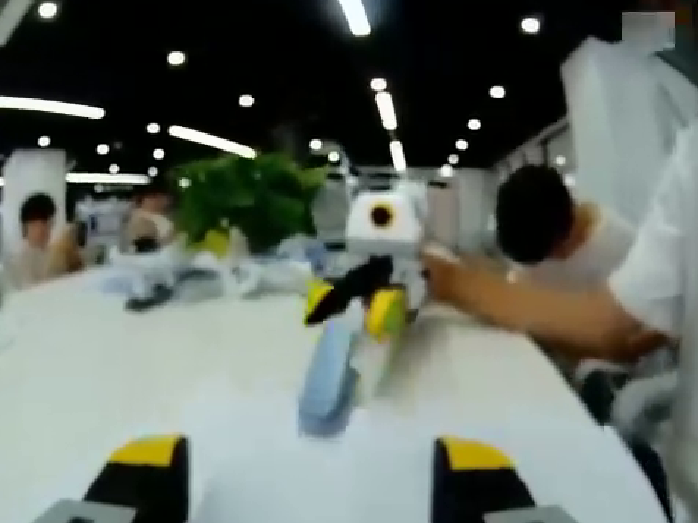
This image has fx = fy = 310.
Which is at less depth: the blue hole punch at x=326, y=366 or the green plant at x=242, y=195?
the blue hole punch
Say how much deeper the white table at x=59, y=374 sits than the white paper sheet at x=294, y=519.
approx. 84 mm
Estimate the camera's range to the surface at x=185, y=274.
approx. 597 mm
Of the surface at x=547, y=158 and the surface at x=230, y=396, which sits deeper in the scene?
the surface at x=547, y=158
The surface at x=244, y=191: more than 200 mm from the lens or not? Write 1 for yes and 0 for no.
1
What's the distance to the surface at x=122, y=251 from the camera position?
approx. 834 mm
